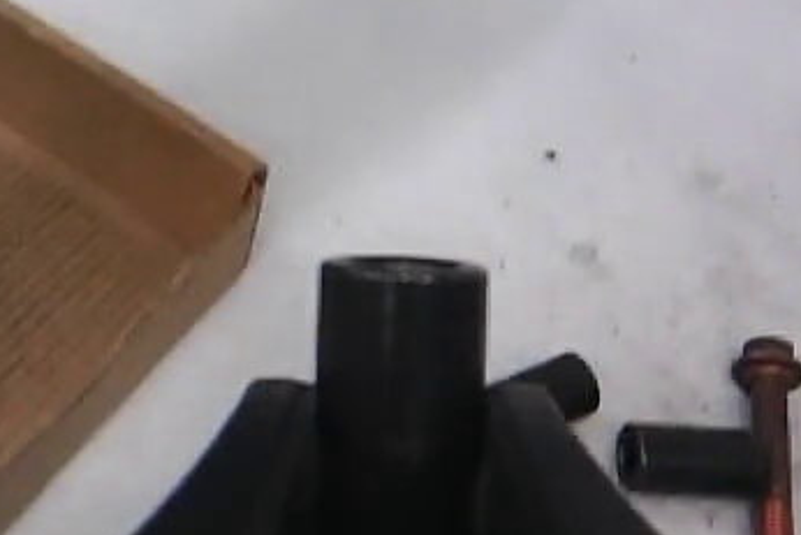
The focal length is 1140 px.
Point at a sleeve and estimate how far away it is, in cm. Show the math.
Pixel: (401, 339)
Edges: (321, 436), (483, 439)
Span in pixels = √((483 − 321)² + (439 − 436)²) = 162 px
Real span ≈ 1.5 cm
Distance from the camera = focal length × real span ÷ span in pixels = 1140 × 1.5 ÷ 162 = 10.6 cm
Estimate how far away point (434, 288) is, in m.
0.105
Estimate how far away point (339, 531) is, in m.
0.105
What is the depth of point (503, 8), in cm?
41.0
